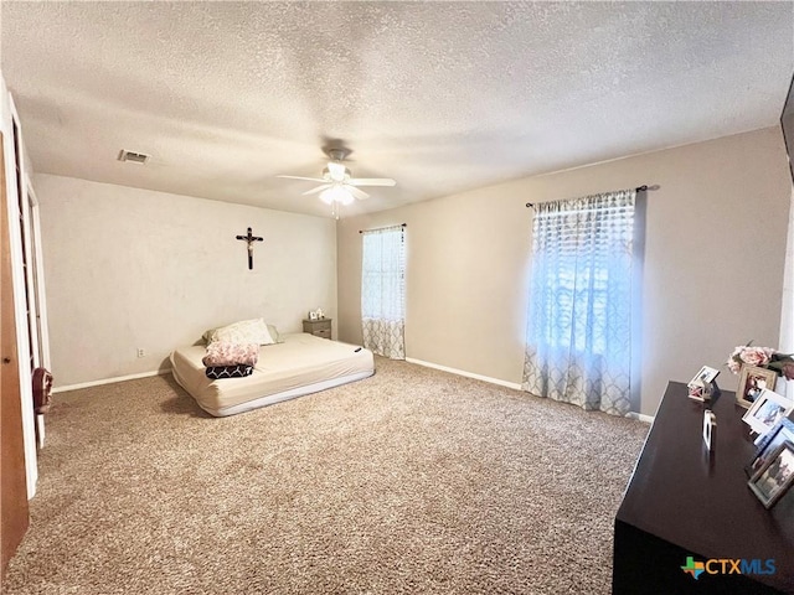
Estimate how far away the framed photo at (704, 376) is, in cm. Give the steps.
Opposite edges: (707, 365), (690, 386)
True size ≈ 14.2 cm
Size in pixels = √((707 - 690)² + (386 - 365)²) = 27 px
Focal length ≈ 330 px
Depth = focal length × true size / size in pixels = 330 × 14.2 / 27 = 173.6 cm
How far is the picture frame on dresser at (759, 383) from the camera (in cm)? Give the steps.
Opposite edges: (746, 364), (746, 409)
True size ≈ 21.2 cm
Size in pixels = 409 - 364 = 45 px
Depth = focal length × true size / size in pixels = 330 × 21.2 / 45 = 155.5 cm
